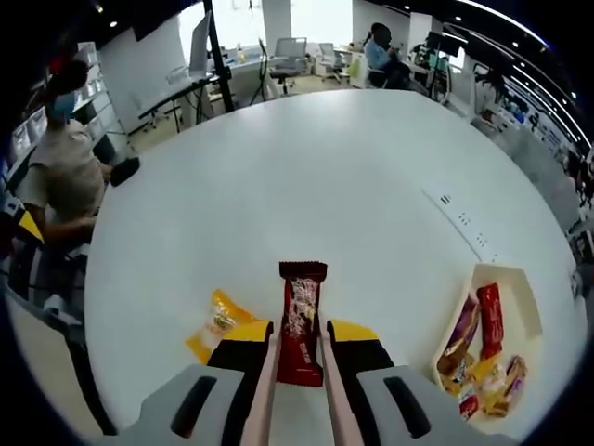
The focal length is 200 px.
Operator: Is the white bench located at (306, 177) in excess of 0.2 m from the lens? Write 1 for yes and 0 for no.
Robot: 1
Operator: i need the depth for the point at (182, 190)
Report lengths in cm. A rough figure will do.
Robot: 27 cm
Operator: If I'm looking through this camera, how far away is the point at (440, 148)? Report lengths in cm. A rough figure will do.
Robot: 32 cm
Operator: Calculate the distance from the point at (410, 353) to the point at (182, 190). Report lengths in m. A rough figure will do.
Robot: 0.36 m
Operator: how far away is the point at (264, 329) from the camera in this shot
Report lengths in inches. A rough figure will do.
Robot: 3 in
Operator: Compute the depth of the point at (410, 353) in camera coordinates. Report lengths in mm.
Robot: 133 mm
